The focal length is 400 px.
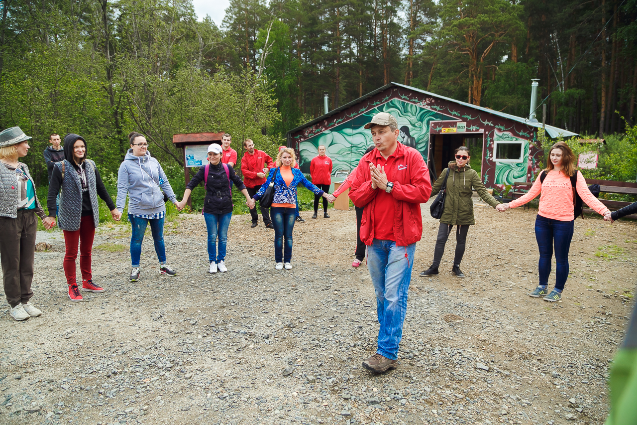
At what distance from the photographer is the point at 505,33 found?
99.7ft

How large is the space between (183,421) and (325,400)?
1.05 metres

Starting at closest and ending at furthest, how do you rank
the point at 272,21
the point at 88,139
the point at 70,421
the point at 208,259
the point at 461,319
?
the point at 70,421
the point at 461,319
the point at 208,259
the point at 88,139
the point at 272,21

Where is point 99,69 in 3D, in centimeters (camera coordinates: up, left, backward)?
(591, 906, -1641)

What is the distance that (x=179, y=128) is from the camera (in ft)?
60.7

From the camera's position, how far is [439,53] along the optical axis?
108ft

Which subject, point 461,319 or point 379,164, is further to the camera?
point 461,319

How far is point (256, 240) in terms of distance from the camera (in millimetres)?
8812

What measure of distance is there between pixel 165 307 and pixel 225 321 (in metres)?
0.94

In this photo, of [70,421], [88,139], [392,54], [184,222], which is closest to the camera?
[70,421]

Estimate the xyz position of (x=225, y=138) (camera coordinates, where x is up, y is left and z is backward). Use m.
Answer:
(1.66, 2.09, -8.93)

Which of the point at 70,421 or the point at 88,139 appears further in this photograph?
the point at 88,139

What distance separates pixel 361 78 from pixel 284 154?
107 ft

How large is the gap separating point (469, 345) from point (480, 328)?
19.7 inches

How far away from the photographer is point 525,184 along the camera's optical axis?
15.3 meters

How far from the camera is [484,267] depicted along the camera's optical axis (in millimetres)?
6797

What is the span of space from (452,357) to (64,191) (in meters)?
4.88

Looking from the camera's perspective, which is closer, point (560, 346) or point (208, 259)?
point (560, 346)

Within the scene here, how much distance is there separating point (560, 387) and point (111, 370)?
151 inches

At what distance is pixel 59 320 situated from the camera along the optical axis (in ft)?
15.1

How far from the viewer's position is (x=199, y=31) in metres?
22.6

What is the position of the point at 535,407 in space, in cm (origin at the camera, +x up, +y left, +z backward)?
(-147, -163, -299)

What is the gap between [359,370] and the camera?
139 inches
